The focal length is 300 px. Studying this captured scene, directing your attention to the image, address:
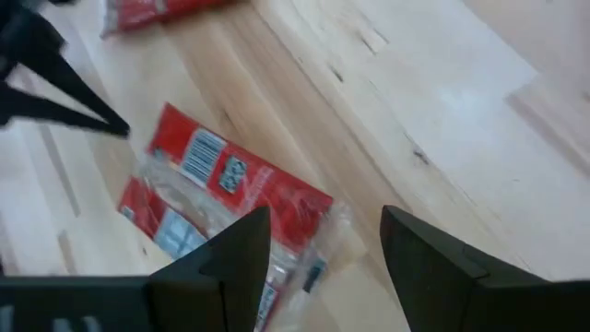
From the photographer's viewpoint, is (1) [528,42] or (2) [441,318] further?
(1) [528,42]

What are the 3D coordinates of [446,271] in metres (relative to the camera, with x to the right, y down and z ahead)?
(0.034, 0.023, 0.066)

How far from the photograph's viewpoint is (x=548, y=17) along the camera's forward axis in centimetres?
14.1

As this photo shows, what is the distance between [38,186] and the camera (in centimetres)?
31.6

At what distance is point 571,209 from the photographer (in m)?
0.13

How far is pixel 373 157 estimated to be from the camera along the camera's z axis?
0.560 ft

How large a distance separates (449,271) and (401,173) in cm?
10.4

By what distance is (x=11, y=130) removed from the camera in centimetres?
34.4

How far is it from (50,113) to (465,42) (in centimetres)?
23.9

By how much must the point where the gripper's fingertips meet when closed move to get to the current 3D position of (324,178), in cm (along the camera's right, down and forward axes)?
(0.6, -1.2, 7.3)

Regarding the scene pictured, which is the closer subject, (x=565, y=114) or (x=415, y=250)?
(x=415, y=250)

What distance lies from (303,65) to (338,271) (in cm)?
13.0

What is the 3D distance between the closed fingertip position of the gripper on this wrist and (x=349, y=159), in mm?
74

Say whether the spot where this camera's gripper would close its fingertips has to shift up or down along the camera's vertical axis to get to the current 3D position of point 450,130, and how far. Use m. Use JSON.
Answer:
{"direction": "up", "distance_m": 0.038}

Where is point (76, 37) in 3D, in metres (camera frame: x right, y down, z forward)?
(-0.231, -0.136, 0.309)

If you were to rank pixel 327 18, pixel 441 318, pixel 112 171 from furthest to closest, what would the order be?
pixel 112 171 → pixel 327 18 → pixel 441 318

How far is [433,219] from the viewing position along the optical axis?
0.15m

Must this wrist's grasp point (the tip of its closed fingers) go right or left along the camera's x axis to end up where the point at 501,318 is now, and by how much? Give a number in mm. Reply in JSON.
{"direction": "right", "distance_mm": 25}

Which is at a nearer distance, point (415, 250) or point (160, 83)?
point (415, 250)

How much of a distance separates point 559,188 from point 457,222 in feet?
0.15

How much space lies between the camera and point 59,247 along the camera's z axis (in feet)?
0.96

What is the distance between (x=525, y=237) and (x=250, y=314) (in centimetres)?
13.4

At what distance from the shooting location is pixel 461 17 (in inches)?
6.17

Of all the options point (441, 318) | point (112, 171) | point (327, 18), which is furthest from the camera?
point (112, 171)

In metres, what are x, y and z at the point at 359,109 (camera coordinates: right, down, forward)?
(0.038, -0.034, 0.176)

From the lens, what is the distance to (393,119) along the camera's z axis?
0.17m

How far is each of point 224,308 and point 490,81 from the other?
0.525ft
